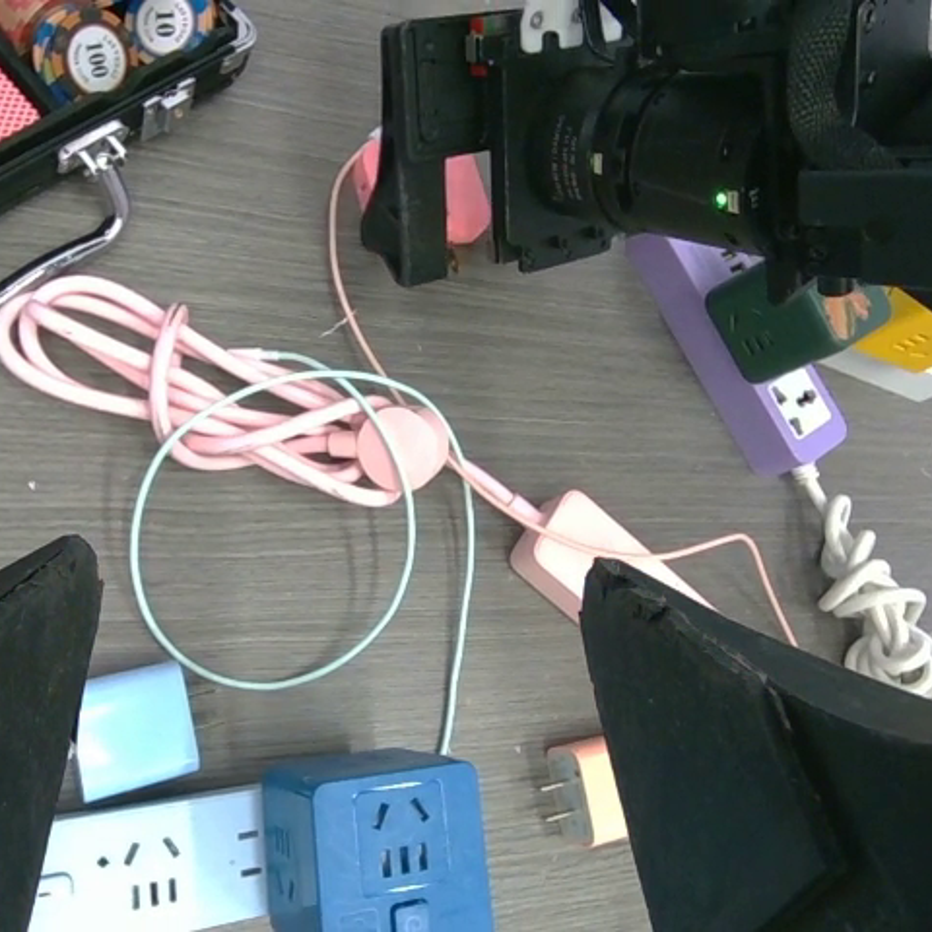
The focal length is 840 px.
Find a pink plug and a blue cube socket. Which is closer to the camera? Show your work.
Pink plug: pixel (465, 183), depth: about 38.1 cm
Blue cube socket: pixel (373, 816), depth: about 26.3 cm
Depths: 26.3 < 38.1
Answer: blue cube socket
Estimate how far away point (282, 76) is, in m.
0.432
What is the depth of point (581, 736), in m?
0.395
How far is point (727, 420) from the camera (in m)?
0.476
